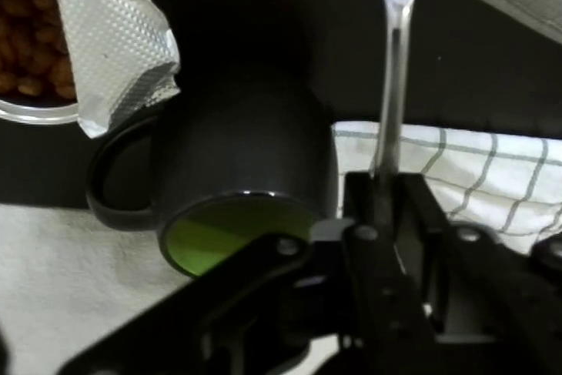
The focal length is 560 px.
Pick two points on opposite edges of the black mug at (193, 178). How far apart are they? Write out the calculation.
Physical size: about 13.4 cm
Edge pixels: (95, 213), (331, 131)
Size in pixels = sqrt((331 - 95)^2 + (213 - 131)^2) = 250 px
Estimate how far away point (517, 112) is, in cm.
38.5
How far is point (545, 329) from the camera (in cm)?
9.0
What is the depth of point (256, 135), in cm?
27.2
